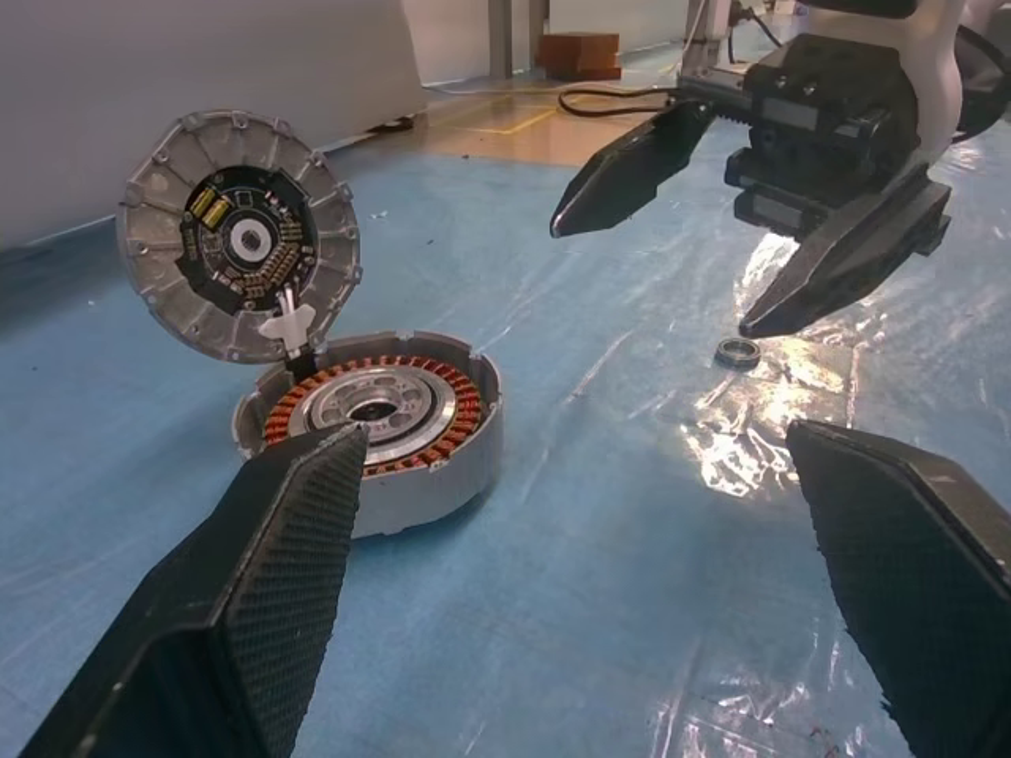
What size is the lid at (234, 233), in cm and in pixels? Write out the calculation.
Actual size ≈ 8.6 cm
Edges: (143, 161), (336, 313)
Apparent size = √((336 - 143)² + (313 - 161)²) = 246 px
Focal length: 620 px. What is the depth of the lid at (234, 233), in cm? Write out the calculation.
Distance from the camera = focal length · actual size / apparent size = 620 · 8.6 / 246 = 21.7 cm
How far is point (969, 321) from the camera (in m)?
0.319
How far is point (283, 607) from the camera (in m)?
0.071
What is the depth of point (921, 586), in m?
0.069
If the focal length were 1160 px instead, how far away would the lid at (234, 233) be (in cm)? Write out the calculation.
Distance from the camera = focal length · actual size / apparent size = 1160 · 8.6 / 246 = 40.6 cm
